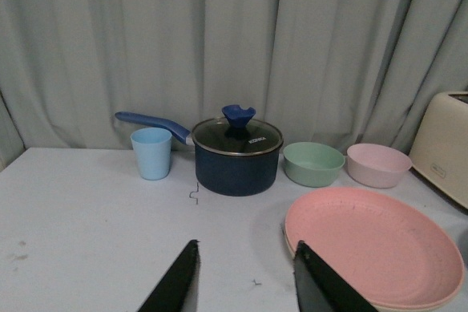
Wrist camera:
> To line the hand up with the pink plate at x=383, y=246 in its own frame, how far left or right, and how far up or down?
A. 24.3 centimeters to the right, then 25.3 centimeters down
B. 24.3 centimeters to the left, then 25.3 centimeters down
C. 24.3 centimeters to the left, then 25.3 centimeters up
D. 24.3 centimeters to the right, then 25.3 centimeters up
A
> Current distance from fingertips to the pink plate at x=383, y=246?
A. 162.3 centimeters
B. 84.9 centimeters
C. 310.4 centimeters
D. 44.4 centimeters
D
